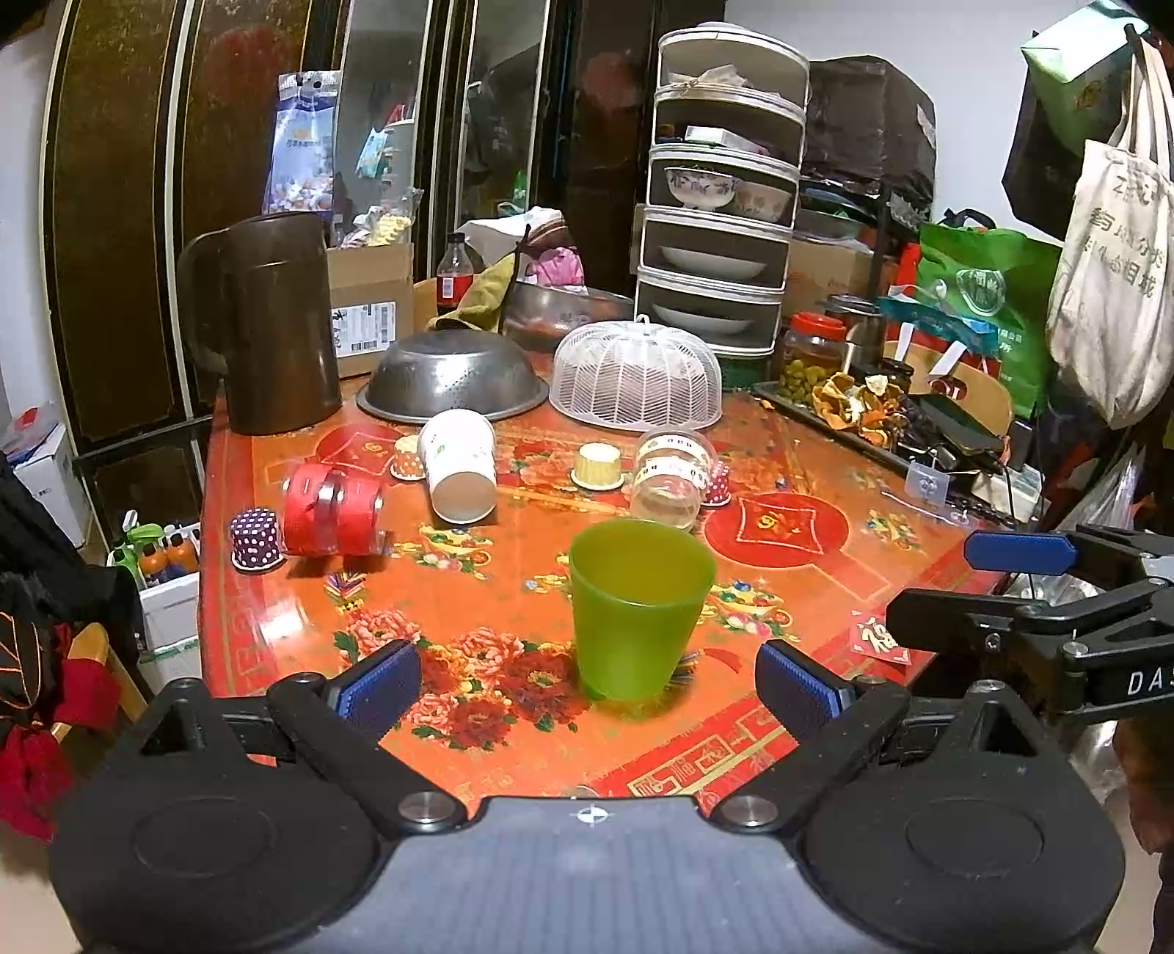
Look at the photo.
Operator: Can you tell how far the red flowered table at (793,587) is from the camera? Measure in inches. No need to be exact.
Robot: 16
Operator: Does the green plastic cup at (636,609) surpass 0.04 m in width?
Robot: Yes
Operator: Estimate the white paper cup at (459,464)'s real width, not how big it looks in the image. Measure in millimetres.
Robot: 57
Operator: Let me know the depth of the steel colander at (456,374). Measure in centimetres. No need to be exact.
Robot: 62
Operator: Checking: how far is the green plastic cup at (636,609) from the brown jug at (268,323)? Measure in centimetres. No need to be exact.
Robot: 53
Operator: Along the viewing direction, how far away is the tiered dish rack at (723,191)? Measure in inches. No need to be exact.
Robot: 25
